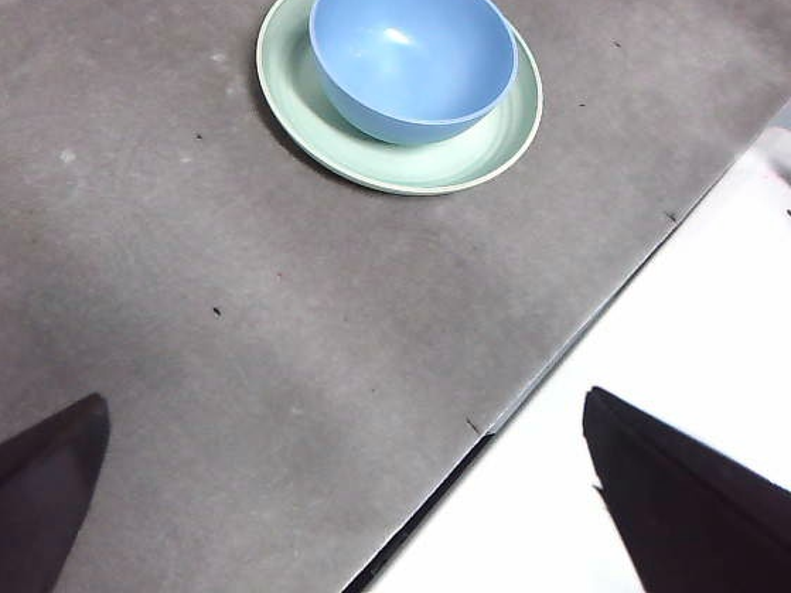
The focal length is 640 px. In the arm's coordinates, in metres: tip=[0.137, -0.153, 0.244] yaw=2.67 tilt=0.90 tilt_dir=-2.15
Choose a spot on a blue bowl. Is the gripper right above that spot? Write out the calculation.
Blue bowl: at (415, 51)
Where the gripper would land: (290, 546)
Error right in the picture ≈ 0.075 m
Error up in the picture ≈ 0.331 m
Picture right, in the arm's axes = (cos(yaw), sin(yaw)) = (cos(2.67), sin(2.67)) = (-0.891, 0.454)
Picture up, in the arm's axes = (-sin(yaw), cos(yaw)) = (-0.454, -0.891)
Move = error right * picture right + error up * picture up = 0.075 * (-0.891, 0.454) + 0.331 * (-0.454, -0.891) = (-0.217, -0.261) m
New position = tip + move = (0.137, -0.153) + (-0.217, -0.261) = (-0.080, -0.414) m
Length of the move = sqrt((-0.217)^2 + (-0.261)^2) = 0.339 m
Lined up (within 0.02 m)? 0.339 >= 0.02, so no
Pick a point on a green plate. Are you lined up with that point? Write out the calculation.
Green plate: at (453, 164)
Where the gripper would land: (290, 546)
Error right in the picture ≈ 0.099 m
Error up in the picture ≈ 0.237 m
Picture right, in the arm's axes = (cos(yaw), sin(yaw)) = (cos(2.67), sin(2.67)) = (-0.891, 0.454)
Picture up, in the arm's axes = (-sin(yaw), cos(yaw)) = (-0.454, -0.891)
Move = error right * picture right + error up * picture up = 0.099 * (-0.891, 0.454) + 0.237 * (-0.454, -0.891) = (-0.196, -0.166) m
New position = tip + move = (0.137, -0.153) + (-0.196, -0.166) = (-0.059, -0.319) m
Length of the move = sqrt((-0.196)^2 + (-0.166)^2) = 0.257 m
Lined up (within 0.02 m)? 0.257 >= 0.02, so no
